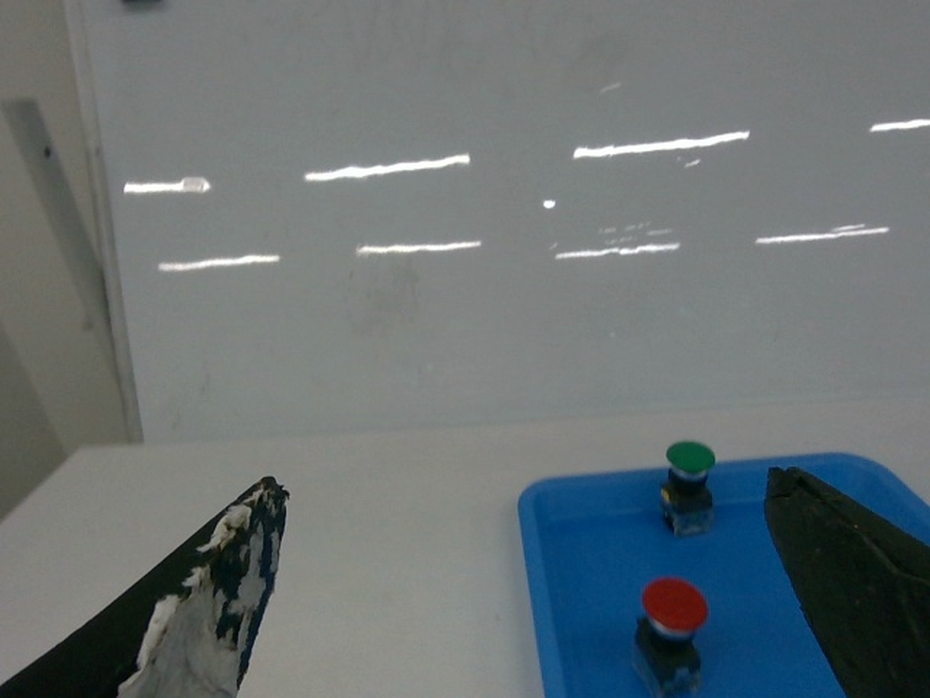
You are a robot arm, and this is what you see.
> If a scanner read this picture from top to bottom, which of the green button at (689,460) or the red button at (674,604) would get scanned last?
the red button
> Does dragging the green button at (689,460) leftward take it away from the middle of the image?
no
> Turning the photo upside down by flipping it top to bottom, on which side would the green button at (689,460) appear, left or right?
right
